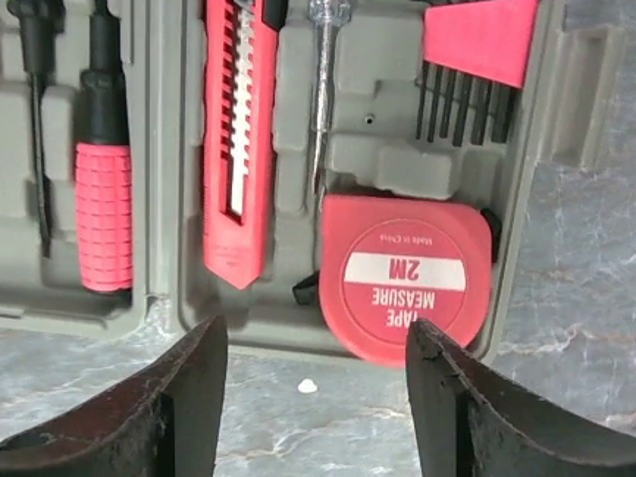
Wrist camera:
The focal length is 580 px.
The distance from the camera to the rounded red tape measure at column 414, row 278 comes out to 19.4 cm.
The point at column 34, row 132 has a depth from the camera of 20.4 cm.
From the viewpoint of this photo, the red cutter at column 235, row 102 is 20.2 cm away.
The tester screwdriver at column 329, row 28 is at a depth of 19.0 cm.
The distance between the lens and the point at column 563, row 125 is 18.4 cm.
